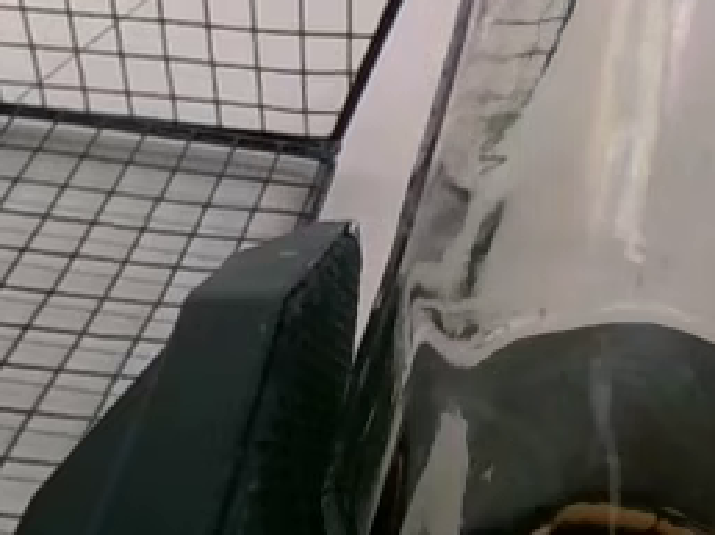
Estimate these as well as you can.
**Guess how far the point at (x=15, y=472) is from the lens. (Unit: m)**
~0.230 m

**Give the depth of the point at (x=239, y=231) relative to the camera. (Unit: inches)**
~11.7 in

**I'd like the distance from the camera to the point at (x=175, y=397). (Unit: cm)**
~7.2 cm

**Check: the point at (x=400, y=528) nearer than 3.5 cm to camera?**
No

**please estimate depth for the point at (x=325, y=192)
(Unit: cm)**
~30.8 cm

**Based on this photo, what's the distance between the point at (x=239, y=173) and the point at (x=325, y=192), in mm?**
~27 mm

